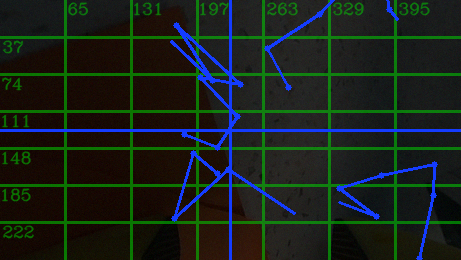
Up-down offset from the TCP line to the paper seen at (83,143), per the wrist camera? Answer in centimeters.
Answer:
To line the gripper up with the paper seen at (83,143) in its own frame, it must move 2.6 cm up.
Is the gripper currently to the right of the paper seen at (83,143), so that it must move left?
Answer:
yes
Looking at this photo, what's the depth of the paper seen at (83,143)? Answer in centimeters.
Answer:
The image puts the paper seen at (83,143) at a depth of 8.1 cm.
